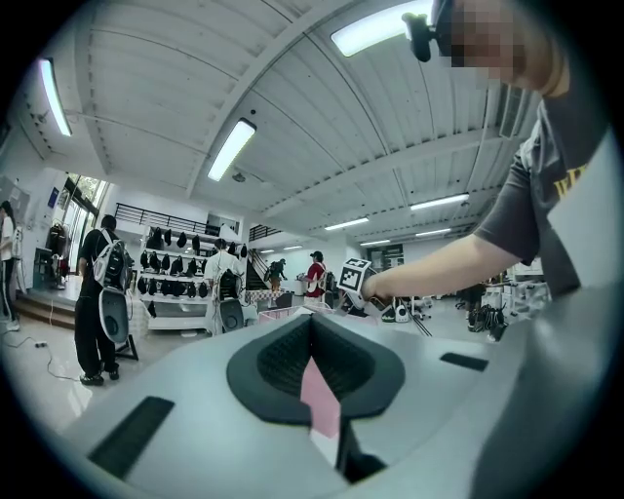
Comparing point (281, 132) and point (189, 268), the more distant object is point (189, 268).
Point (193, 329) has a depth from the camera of 2.13 meters.
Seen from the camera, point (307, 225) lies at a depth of 4.95 meters.
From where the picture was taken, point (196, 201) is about 2.72 meters away.
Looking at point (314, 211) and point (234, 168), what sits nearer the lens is point (234, 168).
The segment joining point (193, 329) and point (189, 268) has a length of 1.22 meters.
